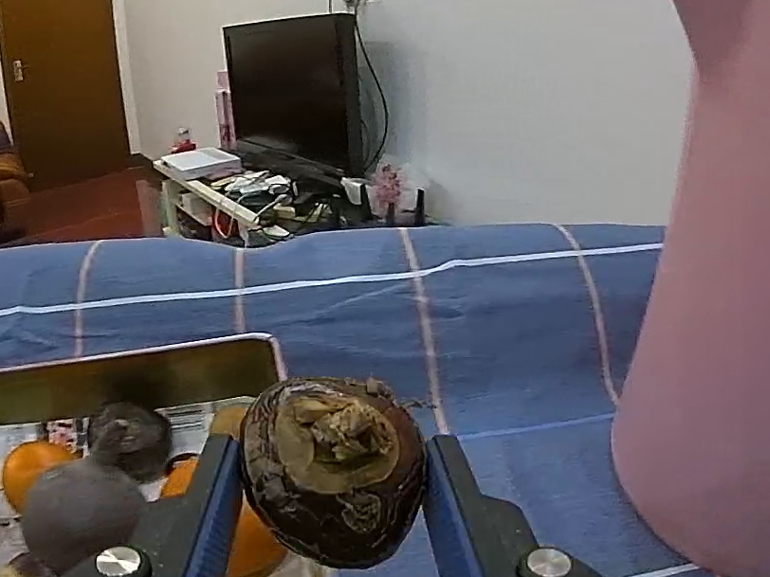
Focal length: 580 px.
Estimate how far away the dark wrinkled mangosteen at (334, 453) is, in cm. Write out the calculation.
Physical size ≈ 3.7 cm
Opposite edges: (334, 378), (334, 567)
Apparent size = 567 − 378 = 189 px
Depth = focal length × physical size / apparent size = 580 × 3.7 / 189 = 11.4 cm
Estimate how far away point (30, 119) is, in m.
3.708
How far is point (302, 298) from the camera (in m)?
0.286
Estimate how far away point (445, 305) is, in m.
0.280
